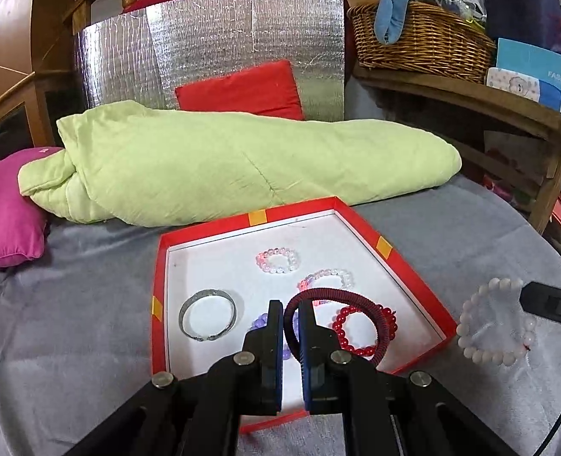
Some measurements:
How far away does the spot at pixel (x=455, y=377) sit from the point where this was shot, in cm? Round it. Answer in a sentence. The spot at pixel (x=455, y=377) has a depth from the camera of 17 centimeters.
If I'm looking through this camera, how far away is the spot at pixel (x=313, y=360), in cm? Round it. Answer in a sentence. The estimated depth of the spot at pixel (x=313, y=360) from the camera is 8 centimeters.
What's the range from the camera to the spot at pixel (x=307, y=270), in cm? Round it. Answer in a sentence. The spot at pixel (x=307, y=270) lies at roughly 30 centimeters from the camera.
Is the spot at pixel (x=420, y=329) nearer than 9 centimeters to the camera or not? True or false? False.
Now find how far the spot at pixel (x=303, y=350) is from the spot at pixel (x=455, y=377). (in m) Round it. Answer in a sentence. A straight line from the spot at pixel (x=455, y=377) to the spot at pixel (x=303, y=350) would be 0.20 meters long.
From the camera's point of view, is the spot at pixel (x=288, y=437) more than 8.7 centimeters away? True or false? True.
